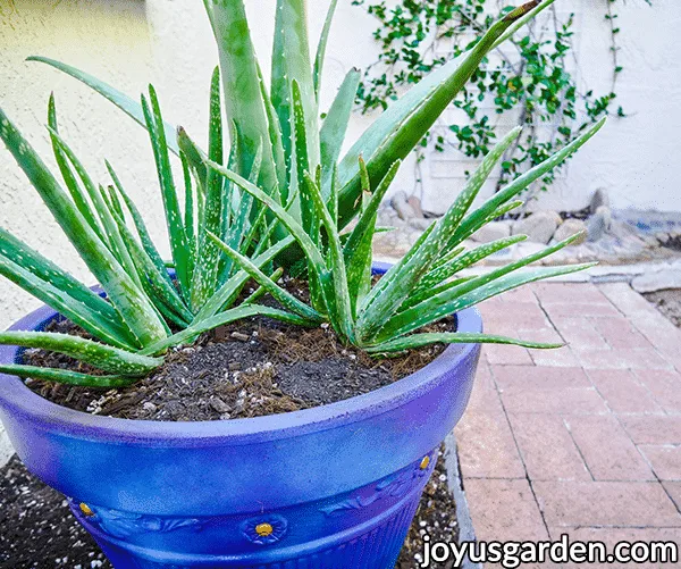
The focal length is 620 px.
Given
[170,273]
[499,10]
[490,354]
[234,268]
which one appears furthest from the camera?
[499,10]

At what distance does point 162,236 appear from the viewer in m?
1.95

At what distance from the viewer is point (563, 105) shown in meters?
3.60

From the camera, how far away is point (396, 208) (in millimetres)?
3676

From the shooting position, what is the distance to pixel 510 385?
1.86 m

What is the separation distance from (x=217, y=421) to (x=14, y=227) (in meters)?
0.91

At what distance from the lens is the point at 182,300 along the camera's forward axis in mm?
931

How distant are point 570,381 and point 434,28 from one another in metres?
2.45

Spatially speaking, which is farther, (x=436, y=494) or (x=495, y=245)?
(x=436, y=494)

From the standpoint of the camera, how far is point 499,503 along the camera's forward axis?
4.48 ft

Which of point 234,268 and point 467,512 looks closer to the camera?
point 234,268

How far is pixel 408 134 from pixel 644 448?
1170 millimetres

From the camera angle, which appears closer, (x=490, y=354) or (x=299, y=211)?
(x=299, y=211)

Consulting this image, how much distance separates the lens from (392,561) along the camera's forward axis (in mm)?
934

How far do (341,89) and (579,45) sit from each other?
300cm

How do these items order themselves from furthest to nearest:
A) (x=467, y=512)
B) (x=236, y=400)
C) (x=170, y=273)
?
(x=467, y=512), (x=170, y=273), (x=236, y=400)

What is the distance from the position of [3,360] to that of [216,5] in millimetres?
533

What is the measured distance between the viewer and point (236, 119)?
0.92m

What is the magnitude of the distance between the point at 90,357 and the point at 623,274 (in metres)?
2.54

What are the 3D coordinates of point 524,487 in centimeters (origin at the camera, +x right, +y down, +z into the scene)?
(42, 46, 142)

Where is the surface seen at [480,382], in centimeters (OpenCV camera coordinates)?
(42, 29, 188)

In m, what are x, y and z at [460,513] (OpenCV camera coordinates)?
(0.24, 0.47, 1.27)

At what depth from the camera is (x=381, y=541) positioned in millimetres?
836
